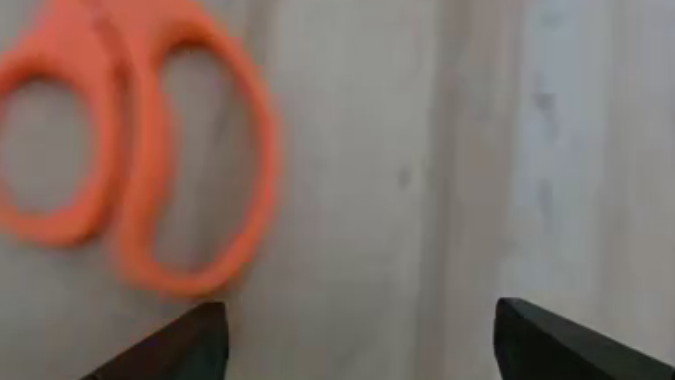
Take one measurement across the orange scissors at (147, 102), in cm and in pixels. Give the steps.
Physical span ≈ 5.4 cm
Edge pixels: (21, 40), (280, 168)
Apparent span = √((280 - 21)² + (168 - 40)²) = 289 px
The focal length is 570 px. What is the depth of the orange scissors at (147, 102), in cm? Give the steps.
Depth = focal length · physical span / apparent span = 570 · 5.4 / 289 = 10.7 cm
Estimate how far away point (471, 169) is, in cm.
13.0
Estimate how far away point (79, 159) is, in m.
0.109
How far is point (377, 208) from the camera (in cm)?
12.3
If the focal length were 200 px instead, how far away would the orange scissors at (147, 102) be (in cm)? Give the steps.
Depth = focal length · physical span / apparent span = 200 · 5.4 / 289 = 3.7 cm
